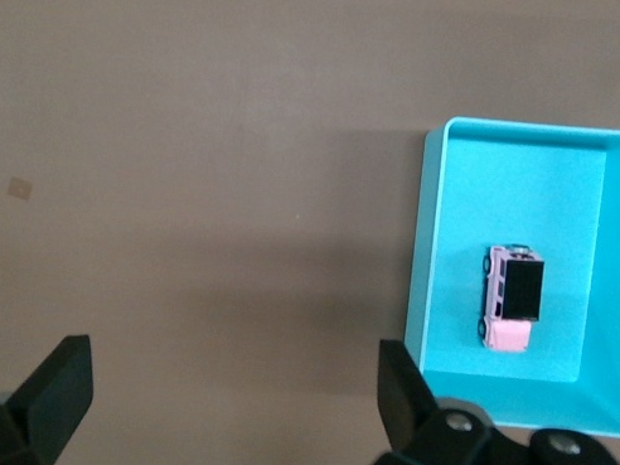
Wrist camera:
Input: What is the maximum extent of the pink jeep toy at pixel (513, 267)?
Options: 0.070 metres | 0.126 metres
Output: 0.126 metres
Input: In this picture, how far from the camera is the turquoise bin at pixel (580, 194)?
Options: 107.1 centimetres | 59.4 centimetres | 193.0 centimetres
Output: 59.4 centimetres
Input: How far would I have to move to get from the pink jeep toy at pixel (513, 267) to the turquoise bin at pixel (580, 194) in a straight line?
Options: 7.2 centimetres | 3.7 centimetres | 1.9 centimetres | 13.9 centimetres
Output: 13.9 centimetres
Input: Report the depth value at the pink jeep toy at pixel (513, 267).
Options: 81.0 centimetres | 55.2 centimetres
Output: 55.2 centimetres
